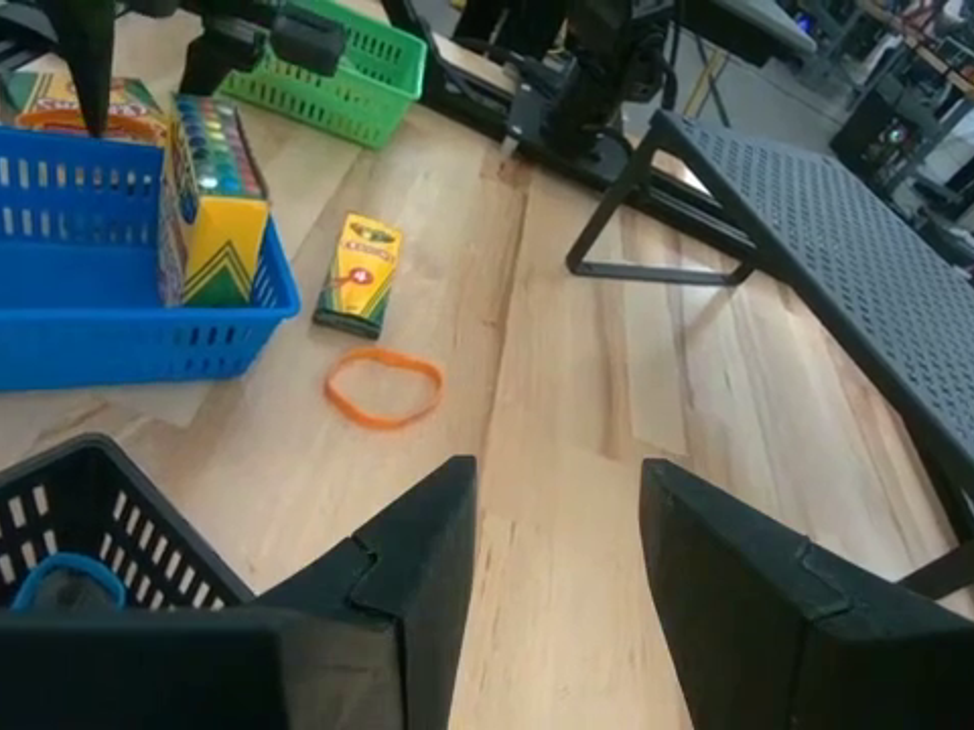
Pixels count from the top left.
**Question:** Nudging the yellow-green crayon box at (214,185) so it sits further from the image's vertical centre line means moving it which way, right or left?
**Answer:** left

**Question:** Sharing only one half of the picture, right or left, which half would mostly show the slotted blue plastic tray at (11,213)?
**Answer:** left

